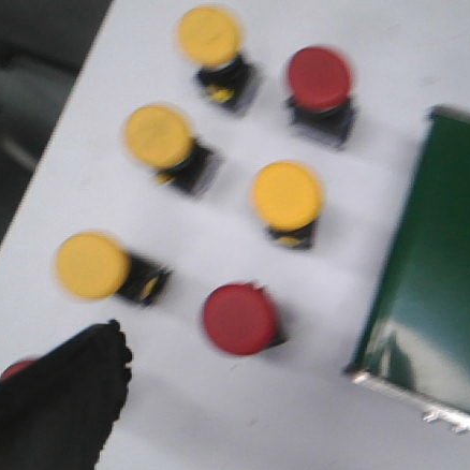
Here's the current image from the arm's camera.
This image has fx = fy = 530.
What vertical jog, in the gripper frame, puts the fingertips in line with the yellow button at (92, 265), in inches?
The gripper's vertical error to the yellow button at (92, 265), expressed in its own frame, is 1.5 in down.

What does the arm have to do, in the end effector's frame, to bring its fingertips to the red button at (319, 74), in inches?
The TCP reaches the red button at (319, 74) after a tool-frame translation of 0.4 in to the right, 2.1 in up and 7.9 in forward.

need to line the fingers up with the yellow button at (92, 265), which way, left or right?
Measured against the claw, the yellow button at (92, 265) lies left.

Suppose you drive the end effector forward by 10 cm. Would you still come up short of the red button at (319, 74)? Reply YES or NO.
YES.

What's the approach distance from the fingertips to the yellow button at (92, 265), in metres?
The forward offset of the yellow button at (92, 265) from the gripper's fingertips along the gripper's pointing direction is 0.155 m.

